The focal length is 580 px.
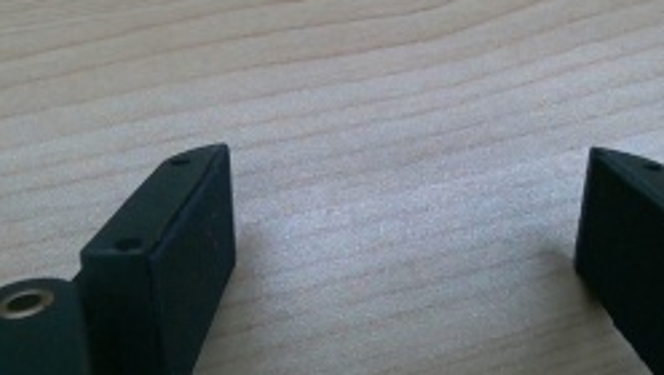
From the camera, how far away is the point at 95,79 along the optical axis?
0.131m

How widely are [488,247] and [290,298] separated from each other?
3.9cm

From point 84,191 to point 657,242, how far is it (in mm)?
103

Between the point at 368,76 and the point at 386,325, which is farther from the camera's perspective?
the point at 368,76

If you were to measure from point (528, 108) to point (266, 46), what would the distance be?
0.061m

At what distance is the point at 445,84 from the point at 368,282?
4.9 centimetres

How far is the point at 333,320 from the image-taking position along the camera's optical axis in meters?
0.108

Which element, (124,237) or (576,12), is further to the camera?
(576,12)

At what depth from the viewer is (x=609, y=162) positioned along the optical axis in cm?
8.3

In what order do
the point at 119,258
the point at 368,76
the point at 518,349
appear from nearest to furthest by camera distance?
the point at 119,258
the point at 518,349
the point at 368,76

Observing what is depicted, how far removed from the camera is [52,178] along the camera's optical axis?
12.1 centimetres

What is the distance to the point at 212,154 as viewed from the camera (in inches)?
3.55

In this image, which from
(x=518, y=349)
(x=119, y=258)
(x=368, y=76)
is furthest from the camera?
(x=368, y=76)

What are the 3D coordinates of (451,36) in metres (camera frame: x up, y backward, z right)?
(0.036, -0.134, 0.028)

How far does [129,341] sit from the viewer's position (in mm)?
70

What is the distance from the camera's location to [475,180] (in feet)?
0.389

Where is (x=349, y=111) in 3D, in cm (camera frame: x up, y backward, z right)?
(1.7, -12.6, 0.4)

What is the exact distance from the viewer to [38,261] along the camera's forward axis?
0.114 metres

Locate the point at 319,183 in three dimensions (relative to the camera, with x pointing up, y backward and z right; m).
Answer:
(0.001, -0.119, -0.002)

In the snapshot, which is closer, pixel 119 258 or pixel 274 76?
pixel 119 258

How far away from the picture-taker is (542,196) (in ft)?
0.383
